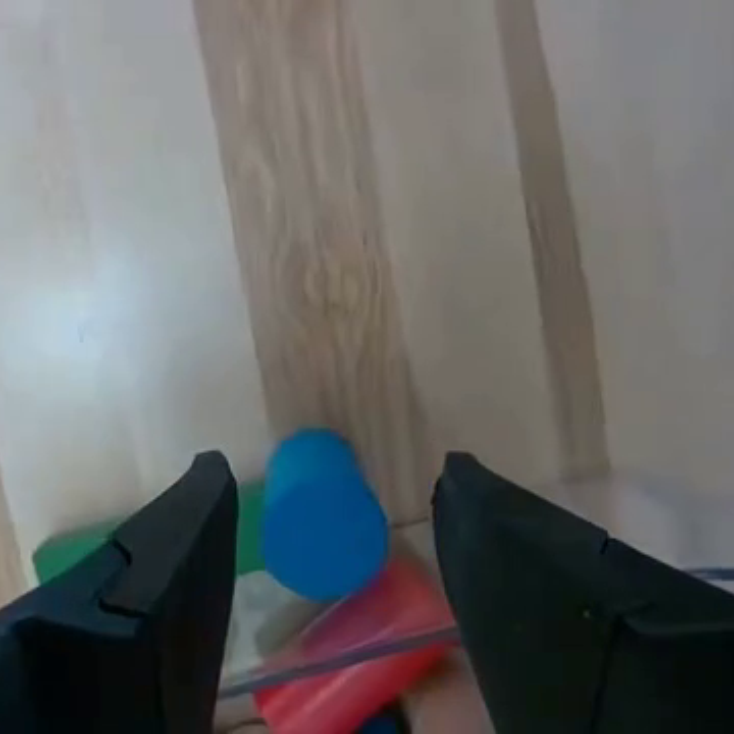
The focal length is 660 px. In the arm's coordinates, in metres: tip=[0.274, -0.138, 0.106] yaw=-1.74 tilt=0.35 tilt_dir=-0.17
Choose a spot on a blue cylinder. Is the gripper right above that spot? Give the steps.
Blue cylinder: at (323, 508)
Spot straight below the gripper: (310, 448)
Error right in the image ≈ 0.002 m
Error up in the image ≈ -0.011 m
Image right, in the arm's axes = (cos(yaw), sin(yaw)) = (cos(-1.74), sin(-1.74)) = (-0.168, -0.986)
Image up, in the arm's axes = (-sin(yaw), cos(yaw)) = (0.986, -0.168)
Move = error right × image right + error up × image up = 0.002 × (-0.168, -0.986) + (-0.011) × (0.986, -0.168) = (-0.011, 0.000) m
New position = tip + move = (0.274, -0.138) + (-0.011, 0.000) = (0.263, -0.138) m
Length of the move = √((-0.011)² + 0.000²) = 0.011 m
Lined up (within 0.02 m)? 0.011 < 0.02, so yes
